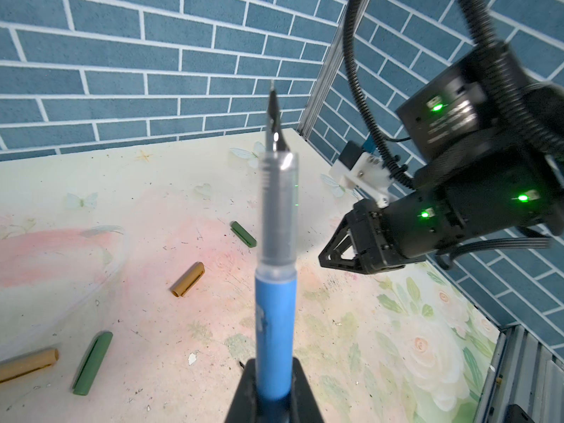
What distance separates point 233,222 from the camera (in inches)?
16.97

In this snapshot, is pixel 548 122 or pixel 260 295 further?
pixel 548 122

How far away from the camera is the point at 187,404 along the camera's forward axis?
9.70 inches

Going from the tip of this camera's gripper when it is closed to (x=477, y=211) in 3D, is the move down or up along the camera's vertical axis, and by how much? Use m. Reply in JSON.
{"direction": "up", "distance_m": 0.058}

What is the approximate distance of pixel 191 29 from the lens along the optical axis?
1.391 feet

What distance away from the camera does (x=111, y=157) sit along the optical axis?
43.6 cm

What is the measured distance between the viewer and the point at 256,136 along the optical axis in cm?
66.5

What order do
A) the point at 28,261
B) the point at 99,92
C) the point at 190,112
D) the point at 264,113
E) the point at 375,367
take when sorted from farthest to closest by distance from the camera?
the point at 264,113, the point at 190,112, the point at 99,92, the point at 375,367, the point at 28,261

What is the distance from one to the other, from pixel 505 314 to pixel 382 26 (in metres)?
0.682

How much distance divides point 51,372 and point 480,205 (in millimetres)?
418

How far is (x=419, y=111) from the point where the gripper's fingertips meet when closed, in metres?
0.172

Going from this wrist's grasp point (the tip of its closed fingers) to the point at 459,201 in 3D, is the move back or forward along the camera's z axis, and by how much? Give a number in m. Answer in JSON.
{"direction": "forward", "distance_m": 0.096}

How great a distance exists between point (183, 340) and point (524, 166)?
0.356 meters

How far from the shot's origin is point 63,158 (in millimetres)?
398

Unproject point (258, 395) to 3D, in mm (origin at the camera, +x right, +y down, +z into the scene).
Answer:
(-7, 54, 70)

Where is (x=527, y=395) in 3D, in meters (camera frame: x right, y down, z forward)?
(0.442, 0.310, 0.425)

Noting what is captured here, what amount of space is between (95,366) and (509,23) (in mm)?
778

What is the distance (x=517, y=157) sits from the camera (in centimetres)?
16.4

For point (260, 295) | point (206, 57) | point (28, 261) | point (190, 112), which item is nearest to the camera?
point (260, 295)

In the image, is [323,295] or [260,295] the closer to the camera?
[260,295]

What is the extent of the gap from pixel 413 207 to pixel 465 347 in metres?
0.413

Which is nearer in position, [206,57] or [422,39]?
[206,57]

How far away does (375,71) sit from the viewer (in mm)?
628

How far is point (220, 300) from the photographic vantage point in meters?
0.337

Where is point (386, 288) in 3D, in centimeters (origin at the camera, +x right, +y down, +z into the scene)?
(20.6, 14.5, 47.1)

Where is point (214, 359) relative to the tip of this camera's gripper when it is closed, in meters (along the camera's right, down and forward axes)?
(-0.082, 0.118, 0.195)

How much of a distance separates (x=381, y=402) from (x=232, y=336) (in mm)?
232
